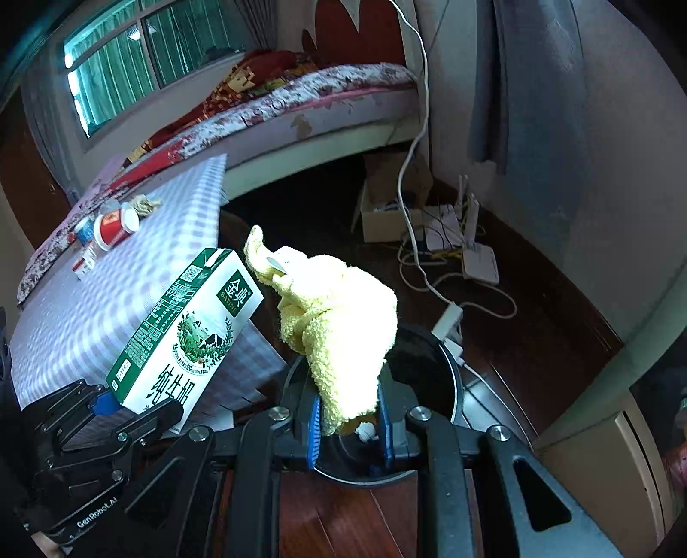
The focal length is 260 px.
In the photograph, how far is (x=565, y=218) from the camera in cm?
34.0

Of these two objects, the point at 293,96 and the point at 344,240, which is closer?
the point at 293,96

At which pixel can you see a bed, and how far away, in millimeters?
[344,86], 620 millimeters

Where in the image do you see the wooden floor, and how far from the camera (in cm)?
(344, 515), 38.0 cm

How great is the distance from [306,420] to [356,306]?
4.6 centimetres

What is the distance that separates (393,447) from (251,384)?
1.158 feet

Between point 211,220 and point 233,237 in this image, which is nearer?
point 211,220

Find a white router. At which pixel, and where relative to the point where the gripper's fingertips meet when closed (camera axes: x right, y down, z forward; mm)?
[481, 262], offset (382, -132, 541)

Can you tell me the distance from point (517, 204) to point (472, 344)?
0.436 metres

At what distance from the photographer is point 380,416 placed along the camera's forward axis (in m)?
0.078

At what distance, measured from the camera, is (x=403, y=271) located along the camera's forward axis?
747mm

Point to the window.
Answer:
(142, 47)

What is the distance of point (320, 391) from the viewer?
8.8 cm

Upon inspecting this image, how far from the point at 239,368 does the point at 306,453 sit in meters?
0.298

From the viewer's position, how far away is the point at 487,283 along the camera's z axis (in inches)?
25.36

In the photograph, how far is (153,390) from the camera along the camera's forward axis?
0.376ft

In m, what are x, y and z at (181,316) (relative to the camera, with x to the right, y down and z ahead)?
(-0.098, 0.012, 0.135)

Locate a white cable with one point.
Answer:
(427,108)

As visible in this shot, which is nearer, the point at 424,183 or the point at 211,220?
the point at 211,220

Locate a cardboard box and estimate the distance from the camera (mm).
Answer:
[387, 215], 771 mm

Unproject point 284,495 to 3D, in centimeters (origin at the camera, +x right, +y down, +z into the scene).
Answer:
(-12.6, 41.3, 42.2)

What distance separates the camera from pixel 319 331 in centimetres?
9.8

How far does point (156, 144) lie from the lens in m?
1.002
